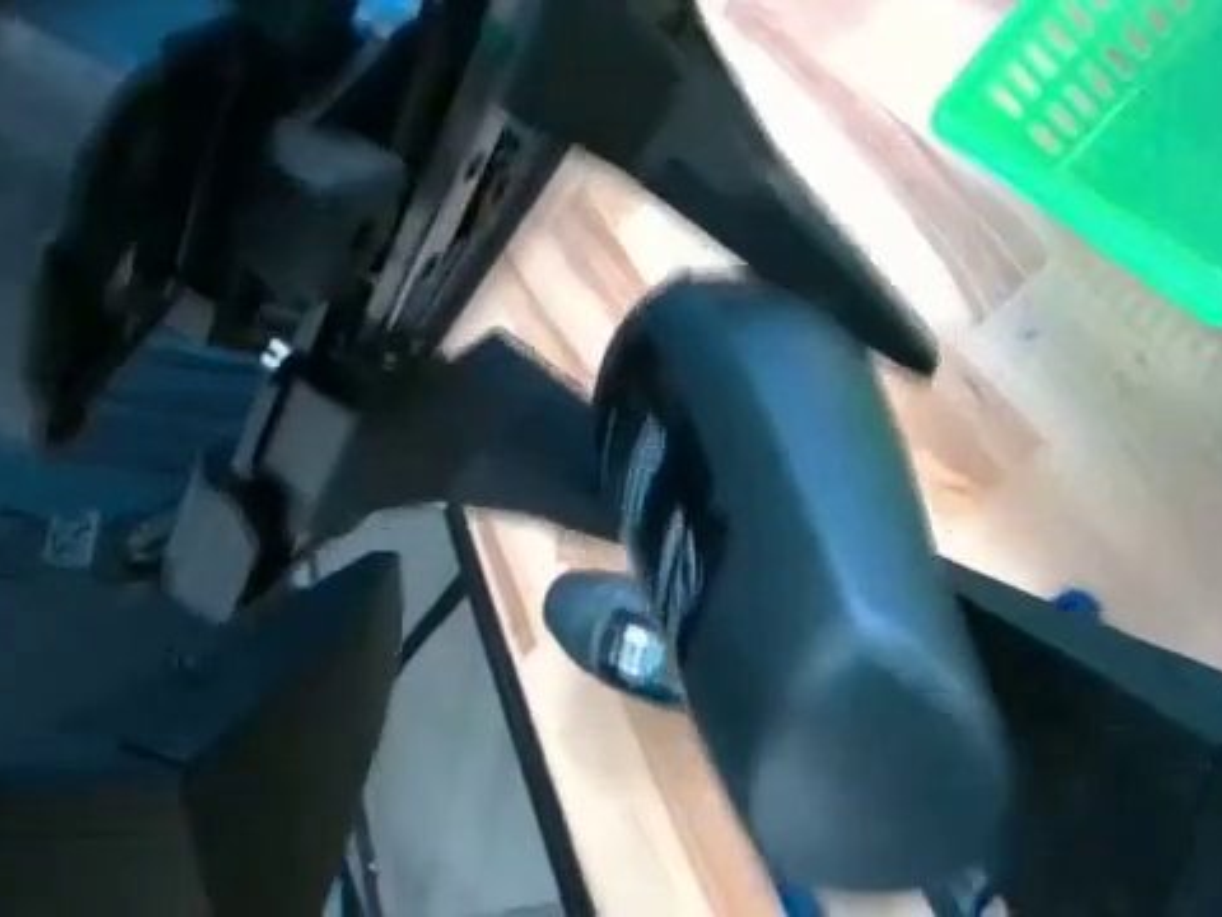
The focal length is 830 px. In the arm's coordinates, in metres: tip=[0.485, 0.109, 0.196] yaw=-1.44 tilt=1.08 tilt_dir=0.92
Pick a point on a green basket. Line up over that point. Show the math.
Green basket: at (1187, 118)
Where the gripper would land: (1206, 660)
Error right in the image: about 0.027 m, ignoring height (the point only appears left of the landing spot because of the viewpoint)
Error up in the image: about 0.158 m
Image right, in the arm's axes = (cos(yaw), sin(yaw)) = (cos(-1.44), sin(-1.44)) = (0.130, -0.991)
Image up, in the arm's axes = (-sin(yaw), cos(yaw)) = (0.991, 0.130)
Move = error right * image right + error up * image up = 0.027 * (0.130, -0.991) + 0.158 * (0.991, 0.130) = (0.160, -0.006) m
Target = tip + move = (0.485, 0.109) + (0.160, -0.006) = (0.645, 0.103) m
Distance to move = sqrt(0.160^2 + (-0.006)^2) = 0.160 m
Lined up before moving (within 0.02 m)? 0.160 >= 0.02, so no
